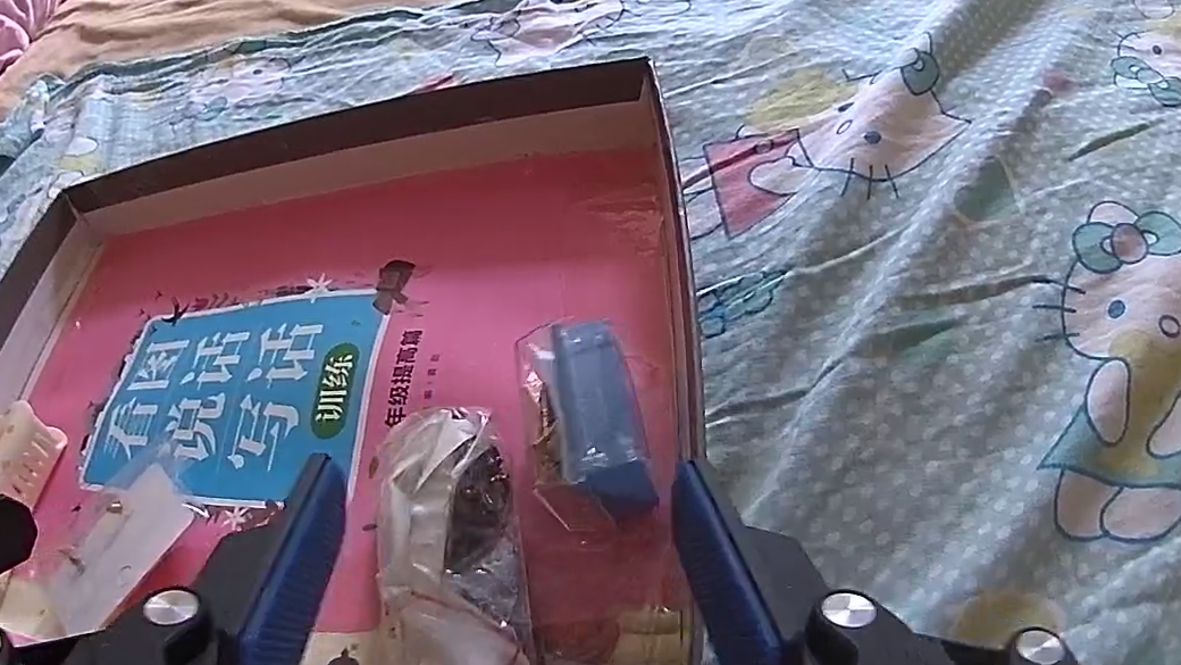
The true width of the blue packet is 25 millimetres.
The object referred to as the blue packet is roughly 46 millimetres long.
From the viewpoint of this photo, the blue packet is 154 millimetres away.
